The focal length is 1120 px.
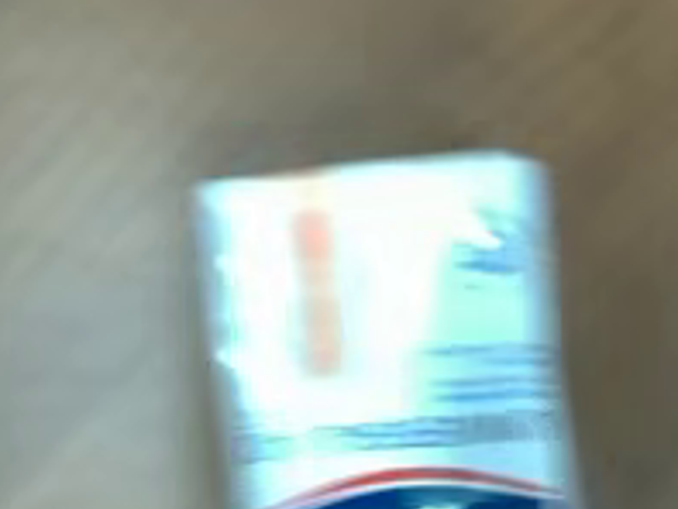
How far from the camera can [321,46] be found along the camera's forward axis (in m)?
0.321

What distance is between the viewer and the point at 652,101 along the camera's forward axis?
1.070 ft

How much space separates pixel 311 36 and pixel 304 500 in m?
0.130

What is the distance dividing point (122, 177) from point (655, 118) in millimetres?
153

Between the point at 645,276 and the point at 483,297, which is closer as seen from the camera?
the point at 483,297

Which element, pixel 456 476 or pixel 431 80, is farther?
pixel 431 80

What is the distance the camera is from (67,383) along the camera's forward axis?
12.37 inches

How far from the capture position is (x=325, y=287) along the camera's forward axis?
0.286 m

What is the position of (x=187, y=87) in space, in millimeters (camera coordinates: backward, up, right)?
(-318, 48, -44)

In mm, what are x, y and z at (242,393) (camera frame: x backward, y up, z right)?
(-286, -35, -25)

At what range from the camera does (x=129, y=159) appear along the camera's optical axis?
31.7 centimetres

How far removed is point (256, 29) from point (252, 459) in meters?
0.122

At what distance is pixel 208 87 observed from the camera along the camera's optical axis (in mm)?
318

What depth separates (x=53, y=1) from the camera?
31.6 centimetres

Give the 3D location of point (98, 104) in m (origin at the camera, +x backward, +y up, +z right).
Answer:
(-0.316, 0.043, -0.070)

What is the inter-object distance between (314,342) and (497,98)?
0.092 metres

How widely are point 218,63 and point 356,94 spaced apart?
0.133ft

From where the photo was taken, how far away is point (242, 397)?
28.6cm

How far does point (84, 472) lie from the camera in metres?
0.314

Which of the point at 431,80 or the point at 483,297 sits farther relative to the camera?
the point at 431,80

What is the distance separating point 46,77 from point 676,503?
0.702 ft
